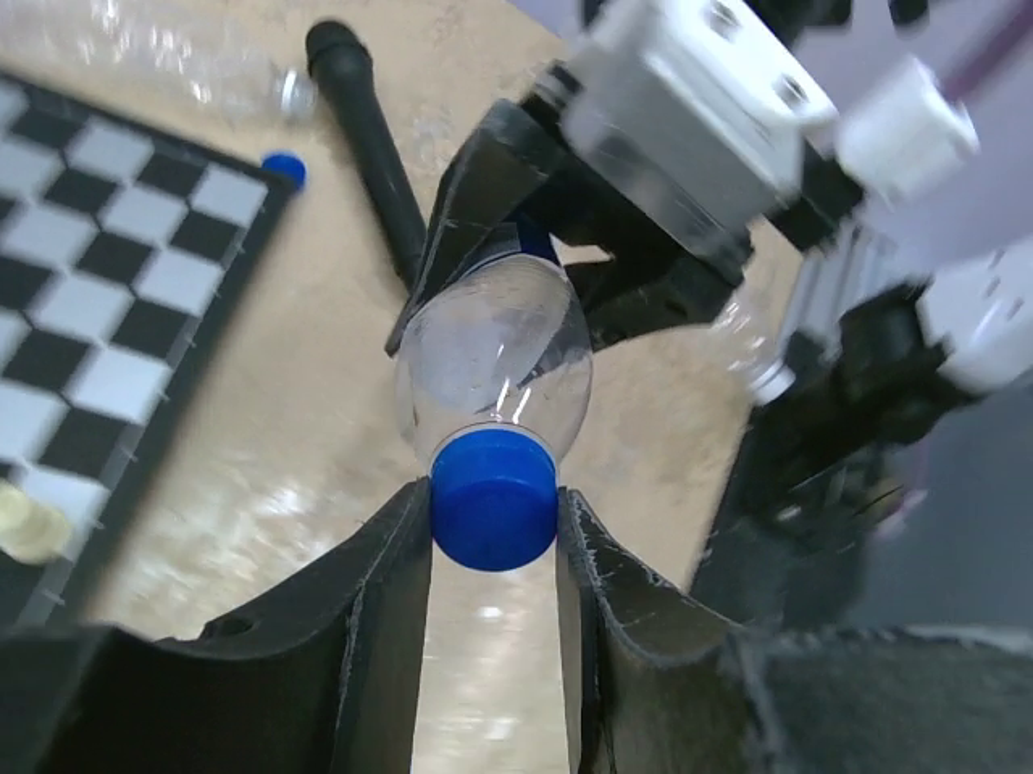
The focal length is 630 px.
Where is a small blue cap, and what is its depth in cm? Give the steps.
Location: (281, 162)
Edge pixels: (268, 153), (305, 179)
Size in pixels = √((305 - 268)² + (179 - 153)²) = 45 px
True size ≈ 3.1 cm
Depth = focal length · true size / size in pixels = 630 · 3.1 / 45 = 43.4 cm
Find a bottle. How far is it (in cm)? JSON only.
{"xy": [493, 378], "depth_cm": 16.5}
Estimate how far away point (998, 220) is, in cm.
60.4
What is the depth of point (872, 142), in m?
0.12
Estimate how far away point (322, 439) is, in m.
0.37
